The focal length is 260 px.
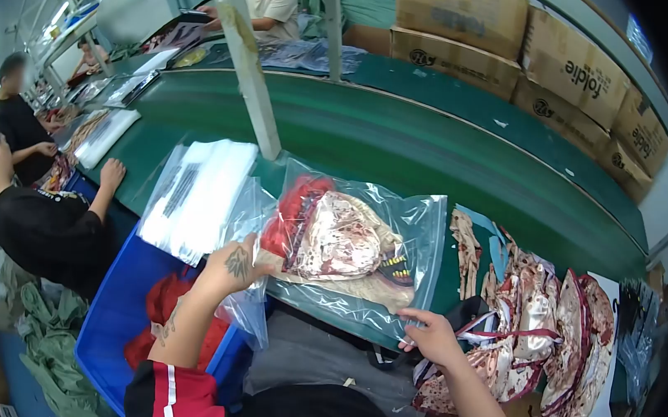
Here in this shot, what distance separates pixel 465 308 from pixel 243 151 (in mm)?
665

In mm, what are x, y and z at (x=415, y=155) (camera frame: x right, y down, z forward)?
(221, -144, 657)

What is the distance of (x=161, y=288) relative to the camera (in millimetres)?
748

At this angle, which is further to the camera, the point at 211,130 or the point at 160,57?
the point at 160,57

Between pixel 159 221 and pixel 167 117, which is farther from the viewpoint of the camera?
pixel 167 117

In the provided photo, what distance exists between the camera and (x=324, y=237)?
48.5cm

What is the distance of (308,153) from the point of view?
702 mm

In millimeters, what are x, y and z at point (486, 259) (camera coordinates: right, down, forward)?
(368, 113, 520)

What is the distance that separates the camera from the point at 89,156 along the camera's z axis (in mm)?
716

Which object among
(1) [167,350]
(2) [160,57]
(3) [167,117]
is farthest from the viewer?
(2) [160,57]

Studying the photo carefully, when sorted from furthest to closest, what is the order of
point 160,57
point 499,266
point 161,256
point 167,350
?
point 160,57 > point 161,256 > point 499,266 > point 167,350

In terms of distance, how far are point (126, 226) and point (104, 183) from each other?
0.173 meters

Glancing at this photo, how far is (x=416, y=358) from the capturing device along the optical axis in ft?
1.354

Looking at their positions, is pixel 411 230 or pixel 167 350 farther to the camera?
pixel 411 230

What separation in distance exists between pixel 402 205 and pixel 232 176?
0.422m

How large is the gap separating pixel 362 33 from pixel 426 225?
209.9cm

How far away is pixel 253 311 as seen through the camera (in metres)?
0.498

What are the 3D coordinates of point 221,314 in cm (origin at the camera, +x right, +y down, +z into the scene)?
(-24.6, 23.6, 49.3)

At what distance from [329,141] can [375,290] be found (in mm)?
430

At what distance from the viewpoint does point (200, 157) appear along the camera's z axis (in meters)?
0.650

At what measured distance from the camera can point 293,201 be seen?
0.492m

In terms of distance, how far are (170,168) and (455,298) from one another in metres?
0.822

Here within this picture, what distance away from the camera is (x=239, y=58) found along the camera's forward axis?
0.394 metres
